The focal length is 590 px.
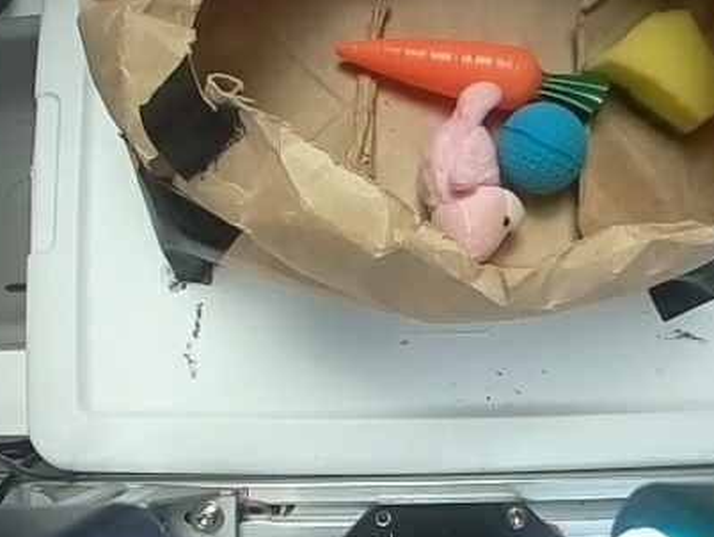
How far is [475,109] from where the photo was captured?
26.4 cm

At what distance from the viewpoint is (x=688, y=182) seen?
10.97 inches

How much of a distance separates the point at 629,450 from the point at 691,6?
0.711 feet

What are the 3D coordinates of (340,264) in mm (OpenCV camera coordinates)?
(-5, -1, 176)

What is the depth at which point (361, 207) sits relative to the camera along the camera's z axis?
166 millimetres

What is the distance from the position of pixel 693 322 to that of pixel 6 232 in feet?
1.308

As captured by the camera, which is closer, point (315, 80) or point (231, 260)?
point (231, 260)

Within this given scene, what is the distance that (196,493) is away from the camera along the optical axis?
26.5cm

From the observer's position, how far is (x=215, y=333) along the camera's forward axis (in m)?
0.285

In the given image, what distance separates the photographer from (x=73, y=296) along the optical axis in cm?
29.1

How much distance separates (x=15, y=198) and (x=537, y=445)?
0.345 metres

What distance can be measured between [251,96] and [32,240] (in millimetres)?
132

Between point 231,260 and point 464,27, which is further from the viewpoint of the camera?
point 464,27

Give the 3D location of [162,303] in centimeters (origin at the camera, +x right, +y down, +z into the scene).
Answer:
(-9.6, 1.7, 28.9)

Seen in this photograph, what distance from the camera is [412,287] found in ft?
0.556

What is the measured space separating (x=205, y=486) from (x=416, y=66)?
22.2 centimetres

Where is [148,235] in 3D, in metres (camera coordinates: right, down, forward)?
(-0.104, -0.017, 0.294)

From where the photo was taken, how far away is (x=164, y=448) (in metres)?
0.276

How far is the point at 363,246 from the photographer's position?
0.544ft

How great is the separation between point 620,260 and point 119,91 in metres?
0.160
